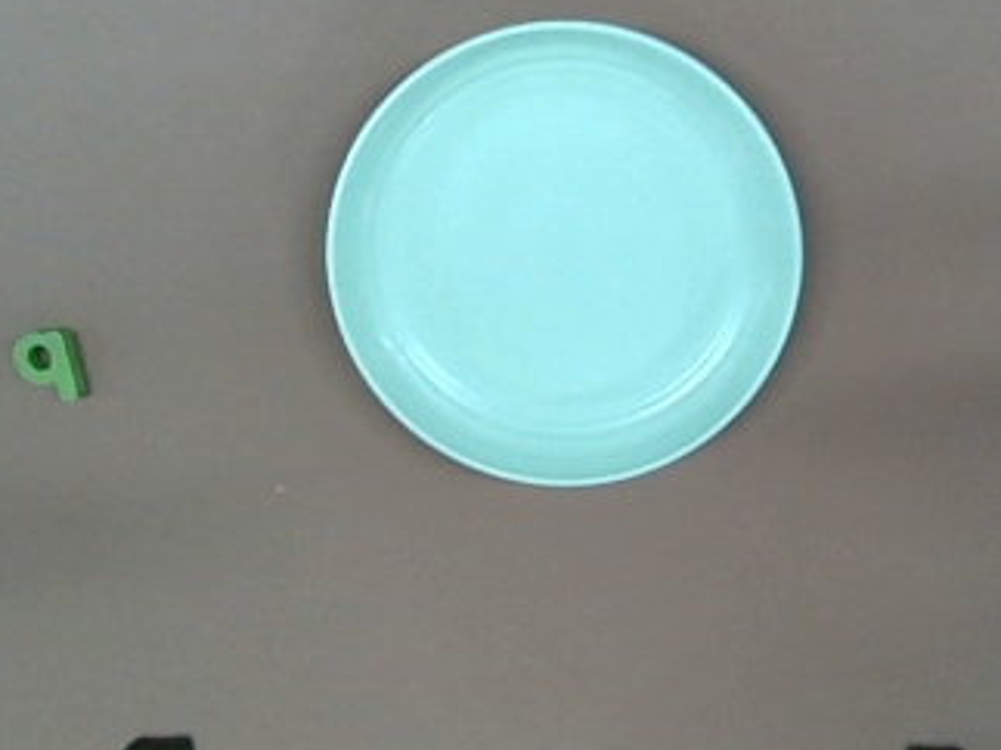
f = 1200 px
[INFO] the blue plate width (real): 200 mm
